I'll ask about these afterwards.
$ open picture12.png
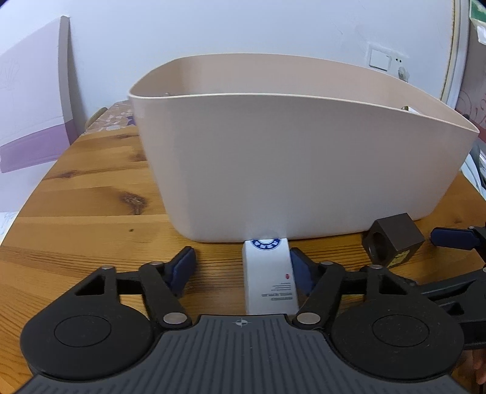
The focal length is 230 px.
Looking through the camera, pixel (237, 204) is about 13.8 centimeters away.
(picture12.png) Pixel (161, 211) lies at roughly 20.5 centimeters from the camera.
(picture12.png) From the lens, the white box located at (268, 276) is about 13.6 centimeters away.
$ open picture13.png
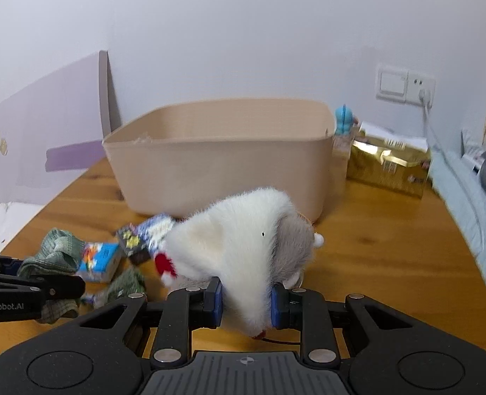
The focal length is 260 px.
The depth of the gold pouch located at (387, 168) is 35.6 centimeters.
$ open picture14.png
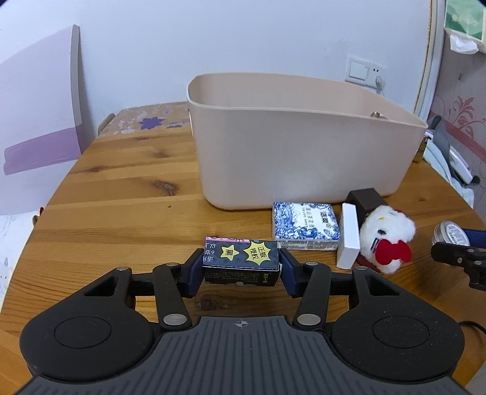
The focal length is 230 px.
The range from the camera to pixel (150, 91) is 54.7 centimeters.
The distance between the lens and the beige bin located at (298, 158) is 20.1 centimeters.
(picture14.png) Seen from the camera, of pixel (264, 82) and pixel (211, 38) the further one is pixel (211, 38).
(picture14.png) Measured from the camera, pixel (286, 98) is 35.6 centimeters away.
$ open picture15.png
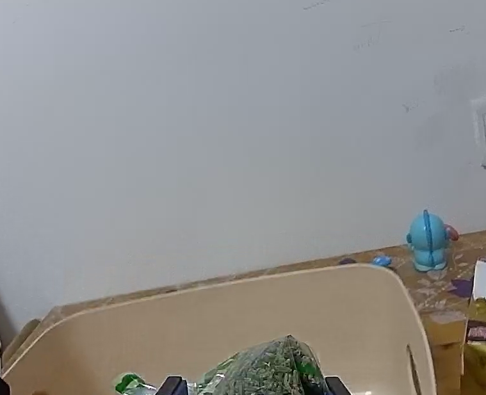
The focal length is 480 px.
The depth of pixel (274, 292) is 36.0 centimeters.
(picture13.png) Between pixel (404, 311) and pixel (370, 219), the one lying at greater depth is pixel (370, 219).
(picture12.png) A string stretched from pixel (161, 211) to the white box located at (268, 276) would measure 12.2 centimeters.
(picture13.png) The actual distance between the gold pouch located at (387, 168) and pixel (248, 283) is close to 33.6 centimeters.
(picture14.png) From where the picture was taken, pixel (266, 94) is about 34.7 centimeters away.
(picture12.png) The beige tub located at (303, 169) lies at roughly 11.8 centimeters from the camera.
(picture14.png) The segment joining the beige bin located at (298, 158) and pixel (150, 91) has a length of 53.2 centimeters.
